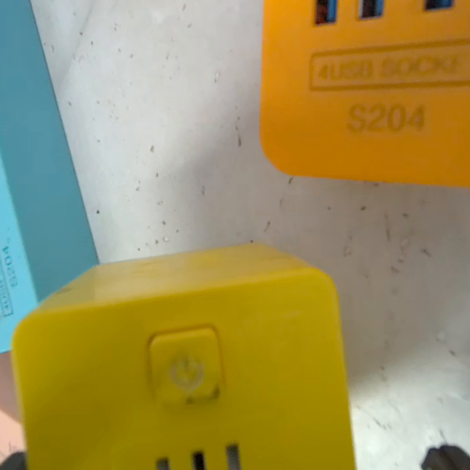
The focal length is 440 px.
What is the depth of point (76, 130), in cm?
18.4
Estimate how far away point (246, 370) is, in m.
0.073
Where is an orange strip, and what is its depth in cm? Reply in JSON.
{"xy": [423, 63], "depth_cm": 8.3}
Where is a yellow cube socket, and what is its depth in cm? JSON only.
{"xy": [185, 423], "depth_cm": 7.2}
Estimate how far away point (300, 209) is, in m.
0.133
